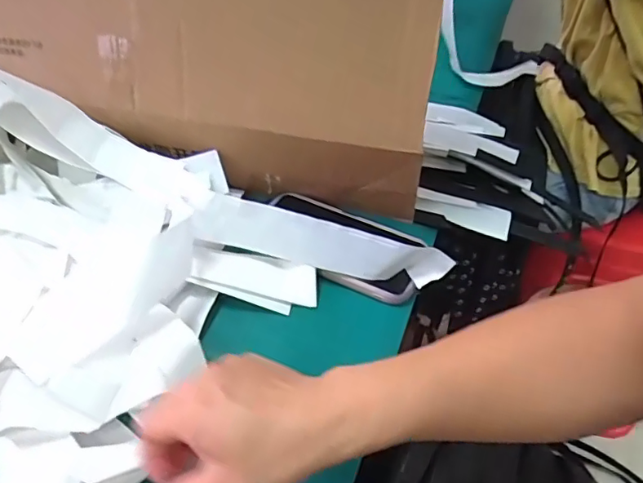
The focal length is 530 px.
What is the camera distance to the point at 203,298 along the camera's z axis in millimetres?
461

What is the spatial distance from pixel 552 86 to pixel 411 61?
505 millimetres

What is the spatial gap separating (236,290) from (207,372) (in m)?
0.17

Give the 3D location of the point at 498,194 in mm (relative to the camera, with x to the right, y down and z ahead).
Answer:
(201, -53, 602)

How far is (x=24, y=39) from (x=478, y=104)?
0.58 meters

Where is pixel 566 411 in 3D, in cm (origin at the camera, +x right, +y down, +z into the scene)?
(14.4, 10.0, 31.3)

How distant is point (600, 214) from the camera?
851mm

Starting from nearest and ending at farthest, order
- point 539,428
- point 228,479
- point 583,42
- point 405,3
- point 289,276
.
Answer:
point 228,479, point 539,428, point 405,3, point 289,276, point 583,42

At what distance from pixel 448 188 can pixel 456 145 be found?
0.09 m

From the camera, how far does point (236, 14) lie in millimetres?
495

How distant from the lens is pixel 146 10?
0.48m

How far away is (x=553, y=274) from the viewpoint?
0.98 metres

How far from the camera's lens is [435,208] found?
57.0cm

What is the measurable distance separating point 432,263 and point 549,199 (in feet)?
0.78

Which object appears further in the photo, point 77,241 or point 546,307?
point 77,241

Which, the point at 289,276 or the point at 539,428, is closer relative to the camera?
the point at 539,428

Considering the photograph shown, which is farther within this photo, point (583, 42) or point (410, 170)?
point (583, 42)

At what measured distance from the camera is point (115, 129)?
0.55 meters

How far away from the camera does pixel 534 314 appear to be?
32.9cm

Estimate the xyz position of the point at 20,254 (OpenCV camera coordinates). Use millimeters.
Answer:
(-242, 11, 429)

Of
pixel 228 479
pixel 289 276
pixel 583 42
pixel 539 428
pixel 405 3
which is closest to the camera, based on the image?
pixel 228 479

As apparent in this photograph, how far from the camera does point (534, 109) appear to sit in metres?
0.83

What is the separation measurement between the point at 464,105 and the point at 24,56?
1.805 feet
